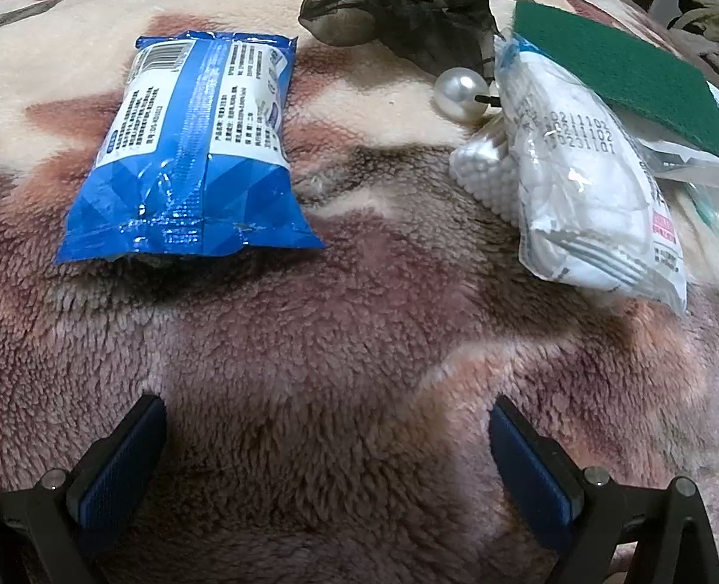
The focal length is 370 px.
Estimate the true distance between pixel x=470, y=49 and pixel x=132, y=335.
Answer:
17.5 centimetres.
Pixel x=41, y=181 — depth?
Answer:
8.8 centimetres.
Please tell me the depth of pixel x=220, y=71 as seen from the camera.
Answer:
10.0 centimetres.
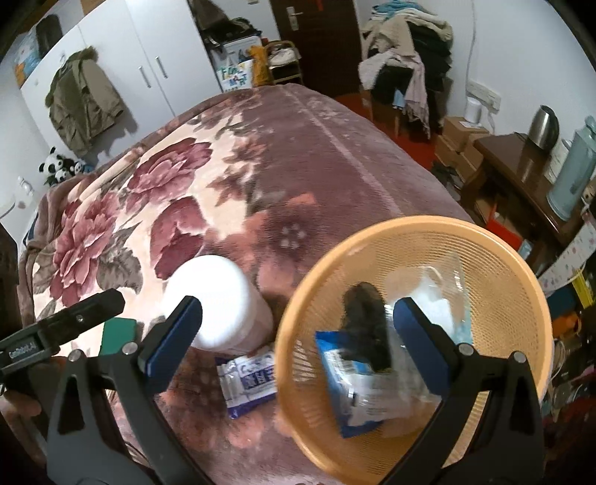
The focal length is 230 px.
Estimate the true distance between pixel x=359, y=132 and pixel x=470, y=271.
Answer:
46.8 centimetres.
Pixel x=443, y=164 — depth?
Answer:
113.9 centimetres.
Please tell me the depth of pixel x=458, y=335 as seen from the camera.
Answer:
17.6 centimetres.
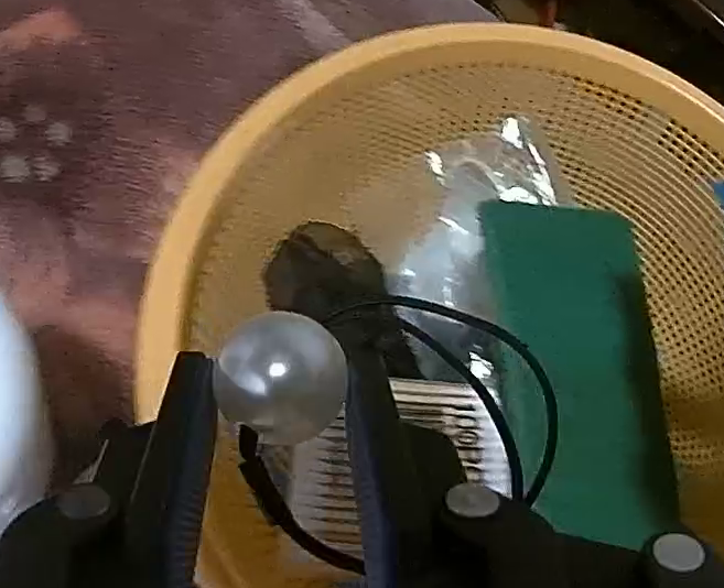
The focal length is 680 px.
Estimate the true distance between pixel x=339, y=241 and pixel x=646, y=217.
Answer:
15.6 centimetres.
Pixel x=654, y=43 — depth?
Answer:
106.0 centimetres.
Please tell me the depth of pixel x=269, y=182 as seen from the camera.
Answer:
25.2 centimetres.
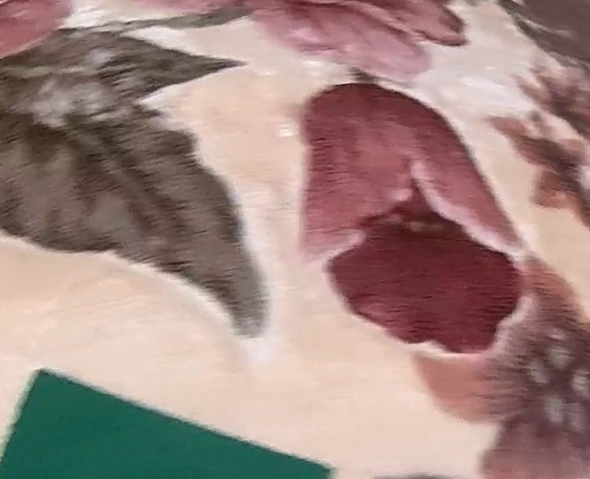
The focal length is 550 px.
Estimate the true distance between pixel x=274, y=113 and pixel x=354, y=80.
Answer:
10.3 centimetres.
Pixel x=401, y=113 — depth?
Answer:
45.4 centimetres.
Please tell me the depth of pixel x=274, y=113 as seen from the camera.
Answer:
40.4 centimetres.
